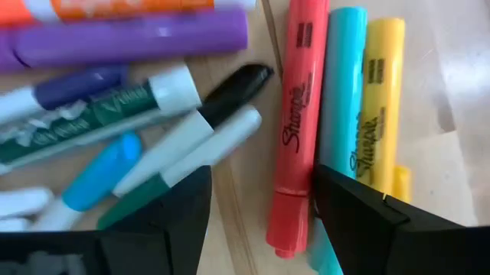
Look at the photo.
Distance from the fingertips to the red marker at (291, 137): 2.0 cm.
